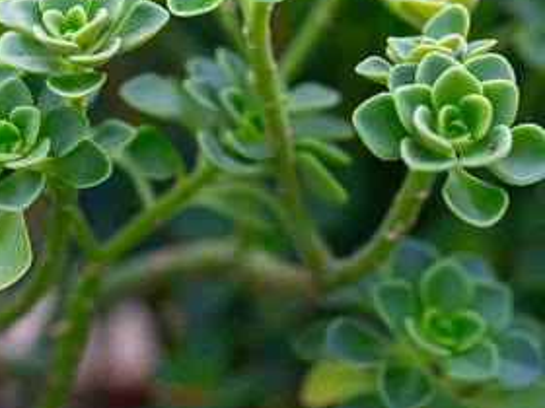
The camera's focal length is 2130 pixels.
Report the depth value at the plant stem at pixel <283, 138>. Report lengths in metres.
0.547 metres
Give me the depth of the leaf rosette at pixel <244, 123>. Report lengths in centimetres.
55.9 centimetres
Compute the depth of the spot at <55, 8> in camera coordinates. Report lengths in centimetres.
51.2 centimetres
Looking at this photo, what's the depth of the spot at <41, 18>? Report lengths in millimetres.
513 millimetres
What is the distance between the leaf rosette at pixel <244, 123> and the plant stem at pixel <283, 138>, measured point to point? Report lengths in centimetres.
1.6 centimetres
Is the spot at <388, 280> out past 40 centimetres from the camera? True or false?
true
